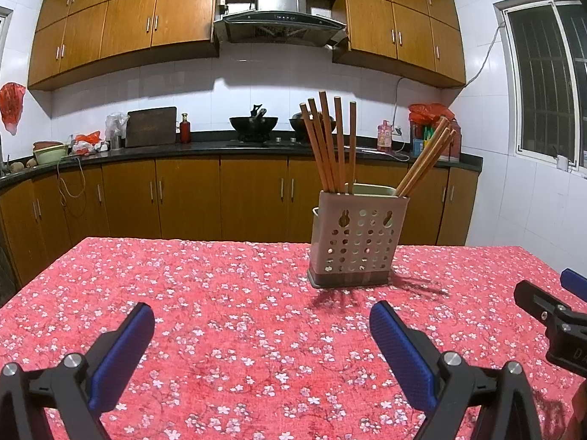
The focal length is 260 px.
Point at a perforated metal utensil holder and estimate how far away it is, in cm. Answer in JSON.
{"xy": [357, 230], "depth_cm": 34.0}
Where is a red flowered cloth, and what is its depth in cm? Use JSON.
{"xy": [262, 390], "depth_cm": 20.6}
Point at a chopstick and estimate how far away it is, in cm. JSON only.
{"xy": [302, 105], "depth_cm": 24.4}
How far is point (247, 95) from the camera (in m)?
1.763
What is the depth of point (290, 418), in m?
0.177
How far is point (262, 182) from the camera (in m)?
1.444
